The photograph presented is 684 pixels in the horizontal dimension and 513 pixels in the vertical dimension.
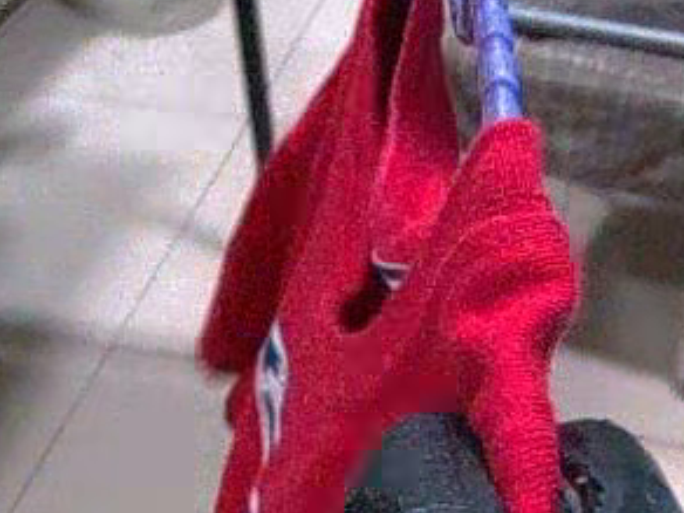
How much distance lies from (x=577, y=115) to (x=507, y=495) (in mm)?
993

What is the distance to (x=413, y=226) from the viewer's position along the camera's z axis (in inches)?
6.38

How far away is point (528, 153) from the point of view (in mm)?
89

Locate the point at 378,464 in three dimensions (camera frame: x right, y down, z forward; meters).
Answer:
(0.003, 0.017, 0.077)

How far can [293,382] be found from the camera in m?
0.183

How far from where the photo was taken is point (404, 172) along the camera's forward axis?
16.5cm

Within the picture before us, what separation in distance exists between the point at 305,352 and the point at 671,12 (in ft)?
3.119

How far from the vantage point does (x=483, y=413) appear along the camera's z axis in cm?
7.7

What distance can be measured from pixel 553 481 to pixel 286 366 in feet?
0.407

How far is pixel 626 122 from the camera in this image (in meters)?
1.001

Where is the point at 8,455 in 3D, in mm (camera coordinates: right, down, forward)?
(-393, 238, 1129)

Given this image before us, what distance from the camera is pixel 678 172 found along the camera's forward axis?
3.311ft

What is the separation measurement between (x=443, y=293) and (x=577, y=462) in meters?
0.022

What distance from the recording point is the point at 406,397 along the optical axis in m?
0.115

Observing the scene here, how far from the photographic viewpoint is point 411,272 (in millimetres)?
117

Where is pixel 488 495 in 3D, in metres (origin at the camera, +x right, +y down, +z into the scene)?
(0.011, 0.019, 0.071)
